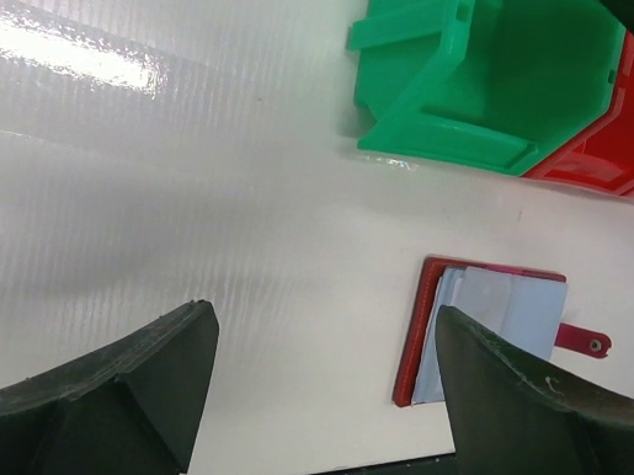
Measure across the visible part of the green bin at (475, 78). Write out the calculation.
True size ≈ 13.5 cm
Edge pixels: (360, 66), (617, 66)
Size in pixels = 617 - 360 = 257 px
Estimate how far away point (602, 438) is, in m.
0.053
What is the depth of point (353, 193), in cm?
27.3
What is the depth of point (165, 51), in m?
0.205
